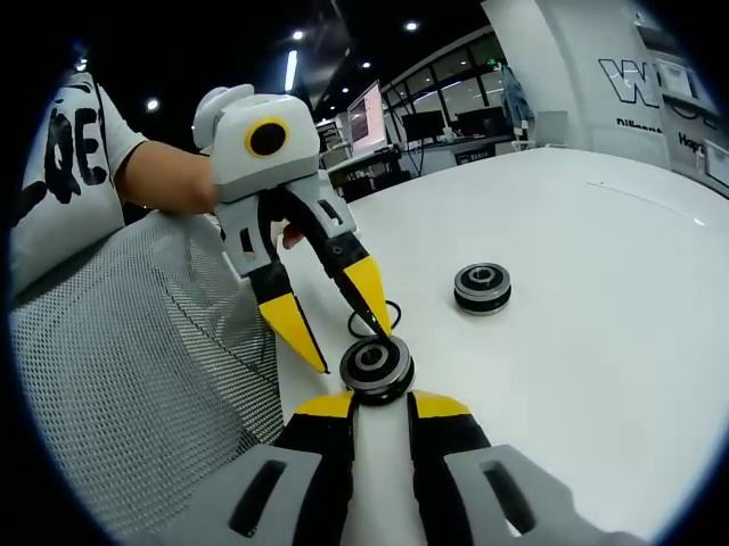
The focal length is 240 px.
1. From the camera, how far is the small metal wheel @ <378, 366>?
5 in
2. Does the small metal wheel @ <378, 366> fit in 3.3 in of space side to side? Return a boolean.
True
